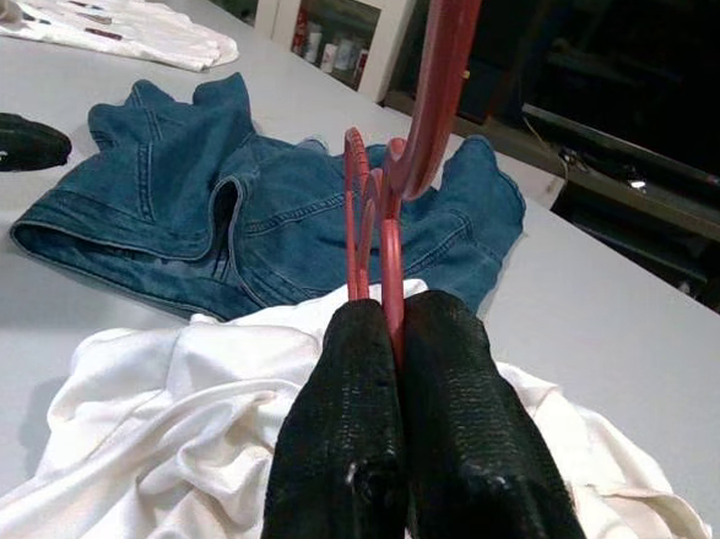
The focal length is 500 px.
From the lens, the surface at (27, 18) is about 665 mm away.
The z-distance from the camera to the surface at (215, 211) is 324 mm.
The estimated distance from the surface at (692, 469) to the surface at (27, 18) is 886 mm.
